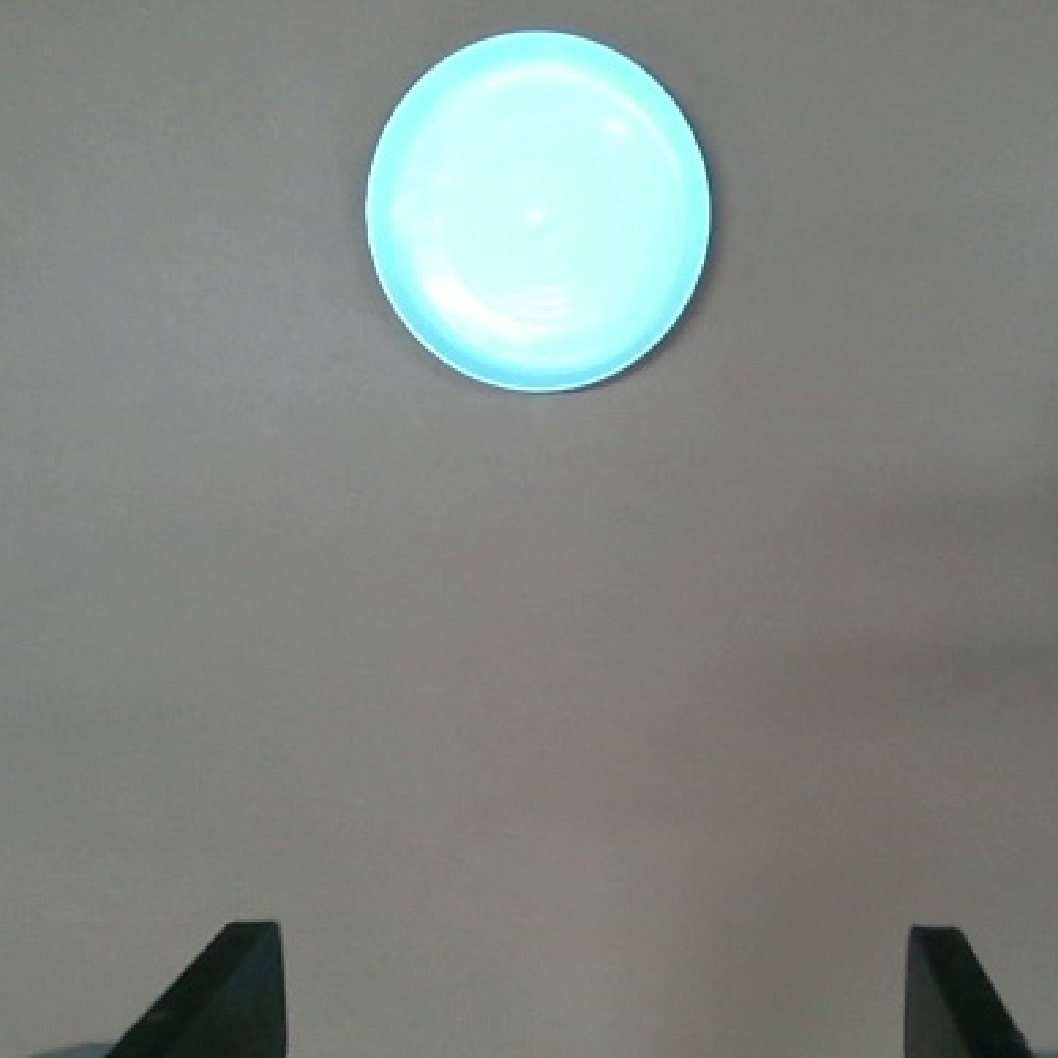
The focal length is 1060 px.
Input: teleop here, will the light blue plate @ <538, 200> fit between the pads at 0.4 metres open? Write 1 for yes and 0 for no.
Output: 1
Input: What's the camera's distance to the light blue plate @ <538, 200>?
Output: 0.569 metres
